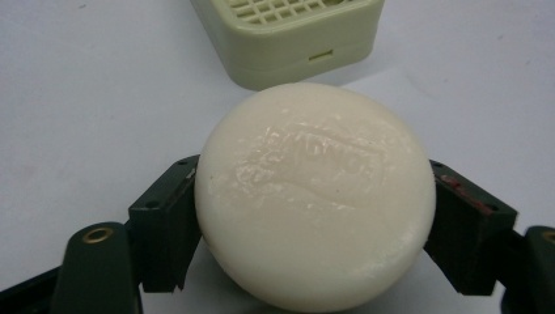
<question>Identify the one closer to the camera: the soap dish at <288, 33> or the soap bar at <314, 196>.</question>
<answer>It looks like the soap bar is nearer.</answer>
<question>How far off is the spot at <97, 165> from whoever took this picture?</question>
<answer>Maybe 12.0cm.</answer>
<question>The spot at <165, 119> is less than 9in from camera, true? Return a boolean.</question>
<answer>true</answer>
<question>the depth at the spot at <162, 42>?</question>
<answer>I'd say 15.8cm.</answer>
